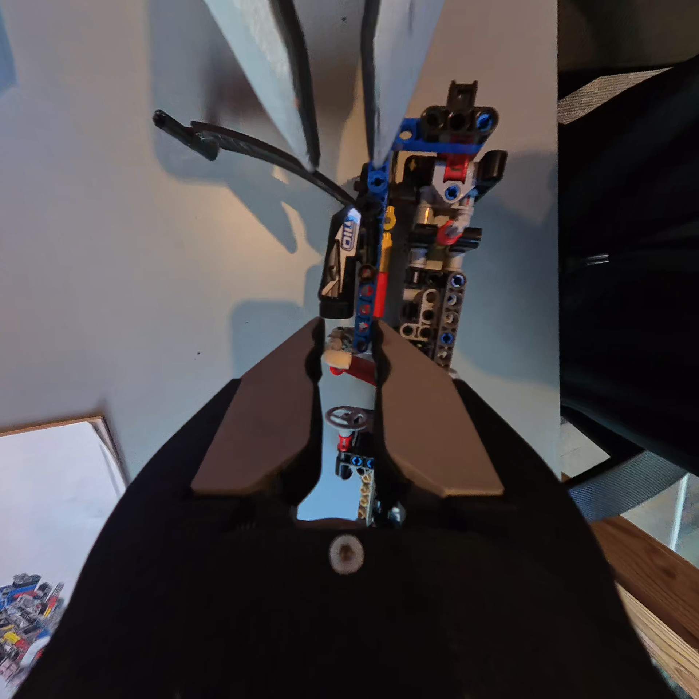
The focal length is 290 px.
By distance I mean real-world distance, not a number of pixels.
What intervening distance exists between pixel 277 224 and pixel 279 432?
0.494ft

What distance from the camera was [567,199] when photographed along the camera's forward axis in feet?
0.845

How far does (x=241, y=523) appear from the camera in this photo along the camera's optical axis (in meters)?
0.062

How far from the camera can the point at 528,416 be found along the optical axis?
283 mm

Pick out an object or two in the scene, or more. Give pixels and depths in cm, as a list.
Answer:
- wood-edged white board (49,492): 18.5 cm
- black stickered panel (340,264): 12.2 cm
- white table (113,264): 16.8 cm
- steering wheel (346,418): 15.5 cm
- partly built lego model (435,226): 12.1 cm
- black flexible hose (245,145): 15.3 cm

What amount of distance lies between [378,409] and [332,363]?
5.5 cm

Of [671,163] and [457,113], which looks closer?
[457,113]

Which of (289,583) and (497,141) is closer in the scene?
(289,583)

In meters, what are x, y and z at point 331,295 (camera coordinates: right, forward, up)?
(-0.008, 0.126, 0.023)

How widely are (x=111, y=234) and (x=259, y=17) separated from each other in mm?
155

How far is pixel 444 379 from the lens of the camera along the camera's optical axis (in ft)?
0.309

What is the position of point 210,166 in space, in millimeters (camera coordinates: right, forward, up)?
(-80, 169, 105)

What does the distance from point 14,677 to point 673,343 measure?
522 mm

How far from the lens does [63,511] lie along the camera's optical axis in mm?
190

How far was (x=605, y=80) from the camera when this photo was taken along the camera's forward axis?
31.8 cm

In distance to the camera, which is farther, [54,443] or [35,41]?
[54,443]

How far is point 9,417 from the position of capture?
172 mm

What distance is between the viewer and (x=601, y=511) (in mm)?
417
